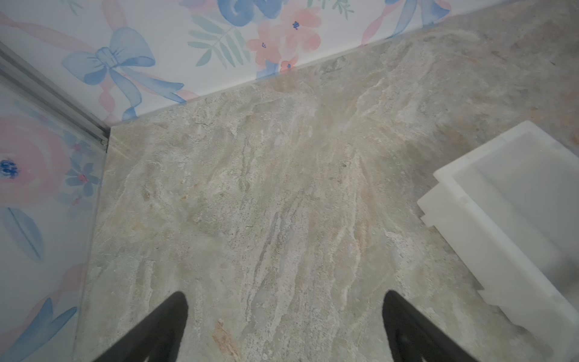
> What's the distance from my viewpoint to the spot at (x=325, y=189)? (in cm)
29.4 cm.
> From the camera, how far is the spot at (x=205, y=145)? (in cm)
35.8 cm.
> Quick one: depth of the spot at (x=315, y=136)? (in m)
0.332 m.
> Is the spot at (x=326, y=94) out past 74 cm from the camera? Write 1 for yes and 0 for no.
0
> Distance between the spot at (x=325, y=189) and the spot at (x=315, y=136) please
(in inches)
3.5 in.
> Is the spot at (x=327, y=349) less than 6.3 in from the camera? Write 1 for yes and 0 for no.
0
